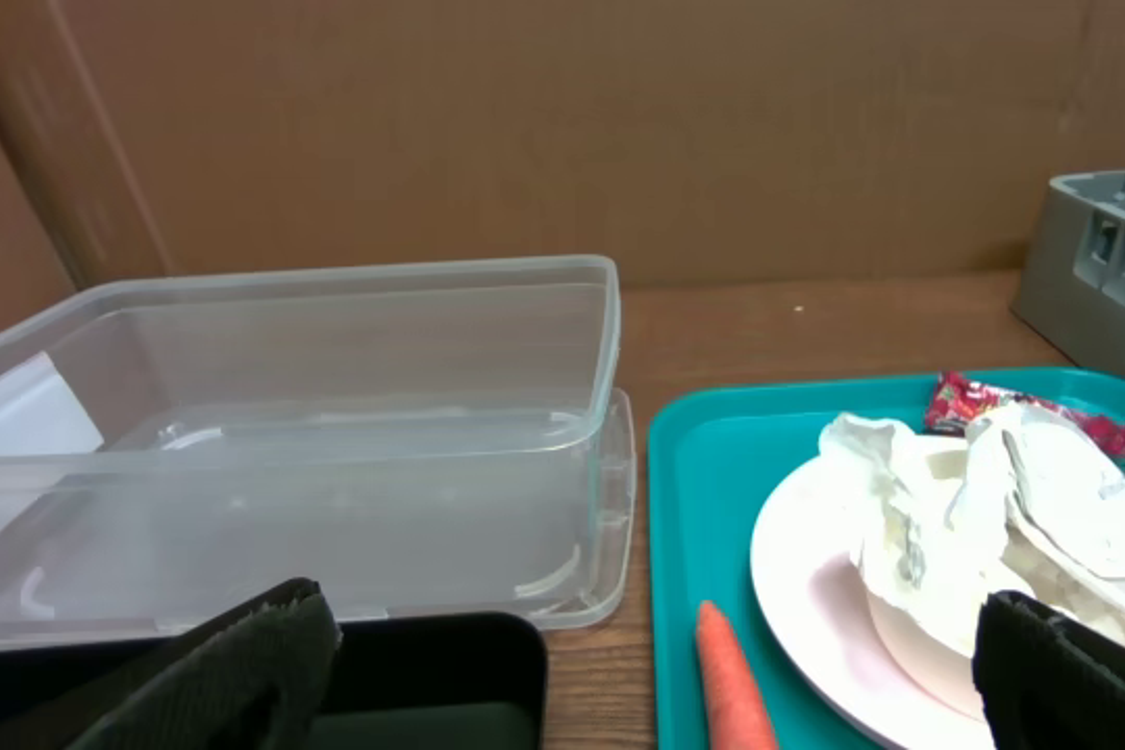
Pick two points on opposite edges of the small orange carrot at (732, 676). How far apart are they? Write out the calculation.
Physical size ≈ 1.8 cm
Edges: (702, 681), (751, 674)
Size in the image = sqrt((751 - 702)^2 + (681 - 674)^2) = 49 px
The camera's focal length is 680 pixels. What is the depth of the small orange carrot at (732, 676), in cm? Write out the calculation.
Distance = focal length * physical size / size in the image = 680 * 1.8 / 49 = 25.0 cm
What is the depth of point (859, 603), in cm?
29.1
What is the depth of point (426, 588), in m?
0.299
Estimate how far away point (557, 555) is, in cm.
29.9
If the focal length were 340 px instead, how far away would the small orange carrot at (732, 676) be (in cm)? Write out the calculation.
Distance = focal length * physical size / size in the image = 340 * 1.8 / 49 = 12.5 cm
